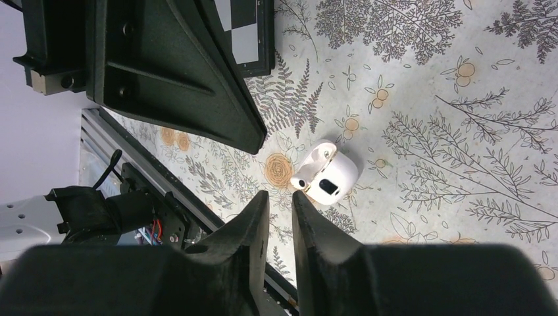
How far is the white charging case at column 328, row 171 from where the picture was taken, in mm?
250 millimetres.
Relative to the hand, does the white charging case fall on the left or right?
Right.
